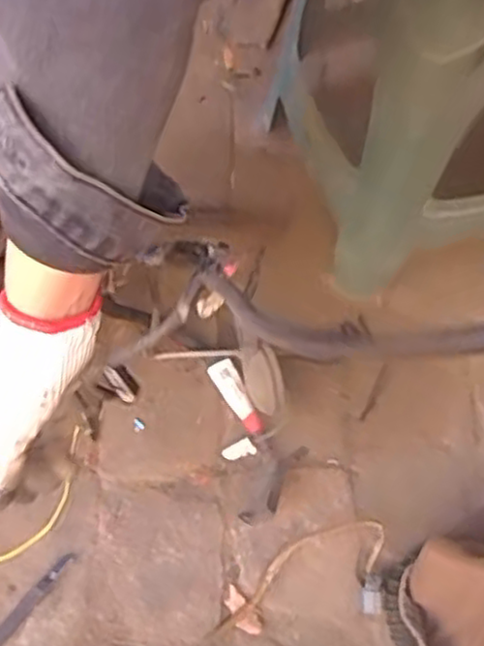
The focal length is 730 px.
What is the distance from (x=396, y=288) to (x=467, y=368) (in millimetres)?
108

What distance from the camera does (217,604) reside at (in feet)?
2.01

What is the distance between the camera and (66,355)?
421 mm

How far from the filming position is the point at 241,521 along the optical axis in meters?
0.65

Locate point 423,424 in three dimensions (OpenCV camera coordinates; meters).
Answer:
(0.175, 0.100, 0.713)

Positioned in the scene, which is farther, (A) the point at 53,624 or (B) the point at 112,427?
(B) the point at 112,427

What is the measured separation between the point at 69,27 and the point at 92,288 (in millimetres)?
148

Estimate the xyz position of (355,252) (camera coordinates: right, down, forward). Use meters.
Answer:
(0.104, -0.064, 0.683)

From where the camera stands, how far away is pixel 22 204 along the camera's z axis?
1.218ft

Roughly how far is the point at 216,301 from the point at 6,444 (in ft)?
0.52

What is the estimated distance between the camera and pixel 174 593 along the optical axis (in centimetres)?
61.2

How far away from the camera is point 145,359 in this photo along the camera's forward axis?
2.290 feet

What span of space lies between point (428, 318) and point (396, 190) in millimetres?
167

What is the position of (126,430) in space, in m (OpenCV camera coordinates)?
(-0.110, 0.102, 0.680)

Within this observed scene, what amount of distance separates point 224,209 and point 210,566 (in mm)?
408

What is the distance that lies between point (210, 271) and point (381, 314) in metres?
0.37

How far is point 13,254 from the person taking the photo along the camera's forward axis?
403 mm

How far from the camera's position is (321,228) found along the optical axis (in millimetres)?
828

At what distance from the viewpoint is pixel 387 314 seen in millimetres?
750
